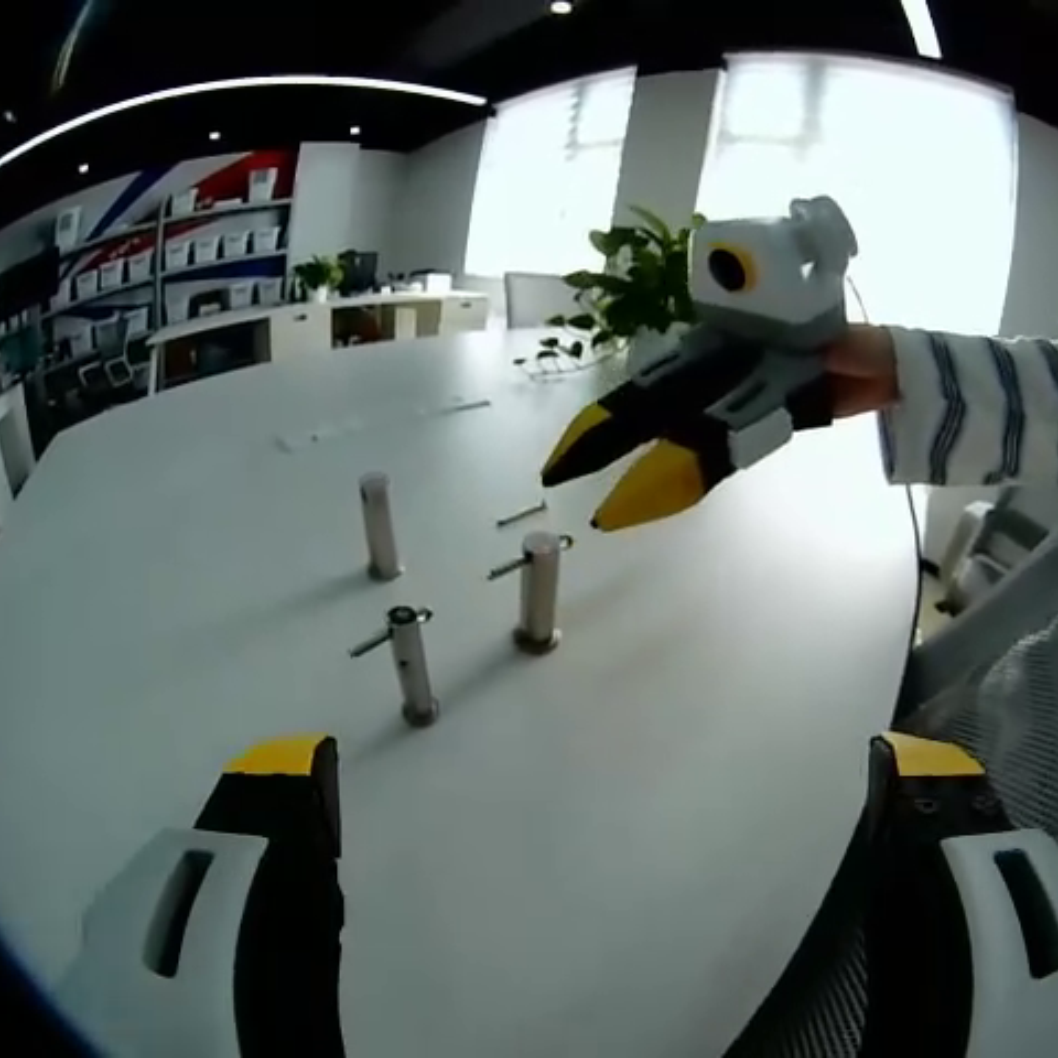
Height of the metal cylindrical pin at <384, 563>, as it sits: 2.6 in.
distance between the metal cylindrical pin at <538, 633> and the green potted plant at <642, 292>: 29.8 in.
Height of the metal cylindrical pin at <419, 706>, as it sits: 2.5 in.
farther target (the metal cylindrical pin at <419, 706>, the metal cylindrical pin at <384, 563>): The metal cylindrical pin at <384, 563>.
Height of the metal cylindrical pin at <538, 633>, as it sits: 2.6 in.
